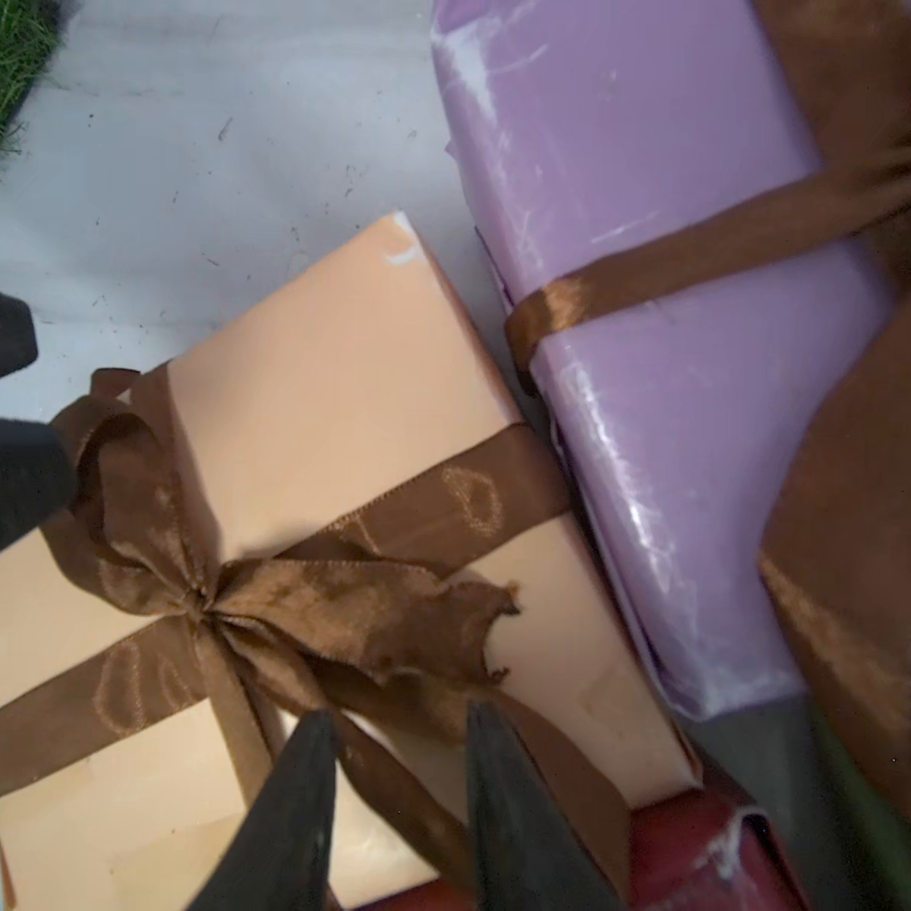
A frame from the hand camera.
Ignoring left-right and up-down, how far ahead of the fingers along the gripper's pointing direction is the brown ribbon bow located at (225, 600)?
Around 1.0in.
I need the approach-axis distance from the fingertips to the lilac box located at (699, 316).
Around 1.0in.
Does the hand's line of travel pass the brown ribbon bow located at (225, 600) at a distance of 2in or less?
Yes.
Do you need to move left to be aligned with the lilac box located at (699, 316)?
No.
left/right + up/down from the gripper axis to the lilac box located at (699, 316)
Right 2.0in and up 2.6in.
